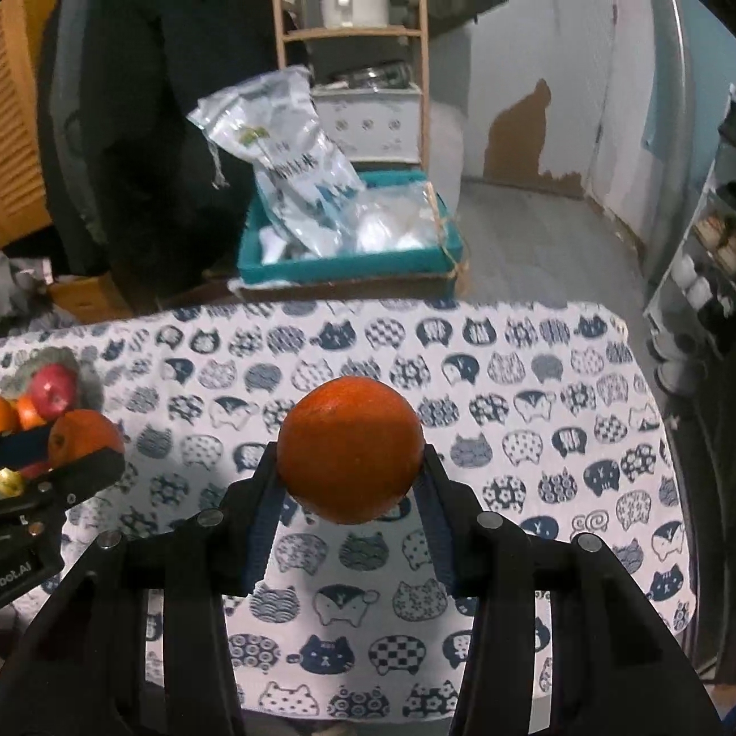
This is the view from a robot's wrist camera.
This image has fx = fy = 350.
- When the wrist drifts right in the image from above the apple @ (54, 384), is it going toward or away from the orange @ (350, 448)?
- toward
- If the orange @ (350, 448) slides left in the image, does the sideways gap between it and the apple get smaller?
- yes
